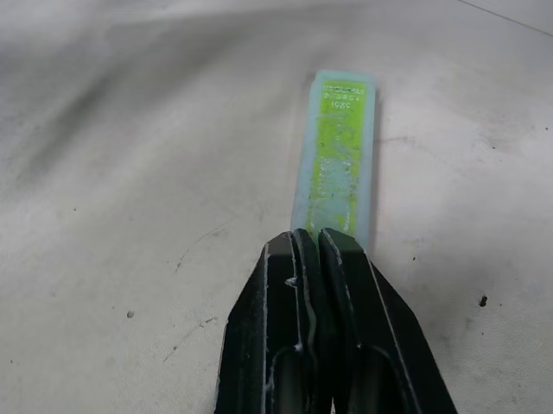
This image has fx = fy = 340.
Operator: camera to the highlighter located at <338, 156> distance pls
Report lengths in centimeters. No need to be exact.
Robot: Roughly 12 centimeters
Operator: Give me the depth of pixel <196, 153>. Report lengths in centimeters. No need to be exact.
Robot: Roughly 13 centimeters
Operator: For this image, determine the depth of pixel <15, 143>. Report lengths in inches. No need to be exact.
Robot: Roughly 5 inches
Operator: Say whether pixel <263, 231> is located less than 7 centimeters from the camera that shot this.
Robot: No
